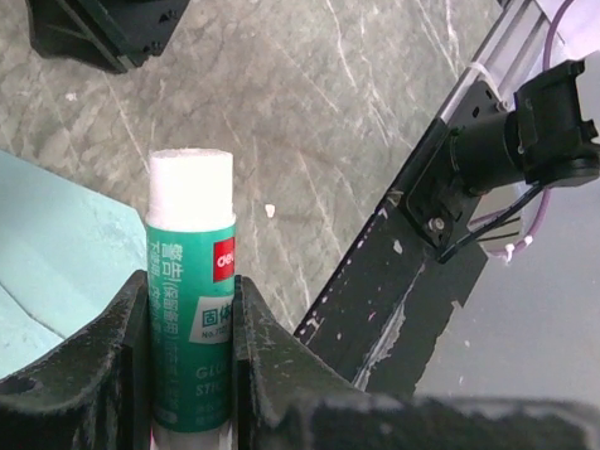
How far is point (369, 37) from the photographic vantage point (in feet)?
1.67

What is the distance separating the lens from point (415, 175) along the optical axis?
0.51 meters

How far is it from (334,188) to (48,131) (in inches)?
8.96

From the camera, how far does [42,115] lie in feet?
1.03

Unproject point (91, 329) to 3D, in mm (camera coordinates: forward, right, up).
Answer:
(97, -39, -20)

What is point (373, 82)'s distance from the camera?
0.50 m

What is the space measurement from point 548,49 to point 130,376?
0.73m

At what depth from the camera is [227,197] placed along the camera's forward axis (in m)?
0.11

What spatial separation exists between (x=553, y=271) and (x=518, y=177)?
17.5 centimetres

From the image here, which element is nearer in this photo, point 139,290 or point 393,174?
point 139,290

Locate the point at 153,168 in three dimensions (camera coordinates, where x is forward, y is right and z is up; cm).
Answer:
(10.8, -3.0, 1.2)

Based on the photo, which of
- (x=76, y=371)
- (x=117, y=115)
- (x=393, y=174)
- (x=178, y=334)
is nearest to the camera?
(x=76, y=371)

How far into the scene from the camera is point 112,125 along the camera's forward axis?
0.34 meters

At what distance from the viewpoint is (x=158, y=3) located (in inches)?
9.63

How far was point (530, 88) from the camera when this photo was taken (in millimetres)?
455

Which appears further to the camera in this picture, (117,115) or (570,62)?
(570,62)

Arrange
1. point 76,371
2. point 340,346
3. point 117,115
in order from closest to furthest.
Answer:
1. point 76,371
2. point 117,115
3. point 340,346

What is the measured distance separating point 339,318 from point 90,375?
359 mm

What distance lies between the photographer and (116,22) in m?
0.23

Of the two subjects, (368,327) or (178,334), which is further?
(368,327)

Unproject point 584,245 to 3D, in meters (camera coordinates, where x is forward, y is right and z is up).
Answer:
(0.666, 0.318, -0.023)

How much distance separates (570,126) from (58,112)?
0.36 m

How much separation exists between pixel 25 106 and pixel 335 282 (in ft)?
0.84
